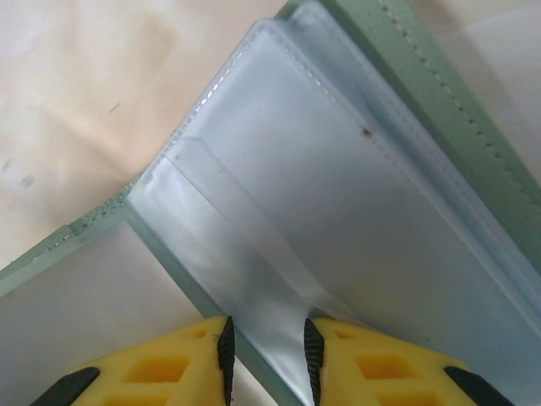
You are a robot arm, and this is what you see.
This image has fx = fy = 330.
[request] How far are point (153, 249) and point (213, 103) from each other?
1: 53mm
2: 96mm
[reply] 1
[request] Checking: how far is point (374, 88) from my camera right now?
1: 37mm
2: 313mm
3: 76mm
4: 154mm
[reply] 3
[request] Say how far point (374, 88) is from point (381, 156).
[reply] 16mm.
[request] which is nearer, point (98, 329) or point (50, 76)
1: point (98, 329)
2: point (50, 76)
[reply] 2
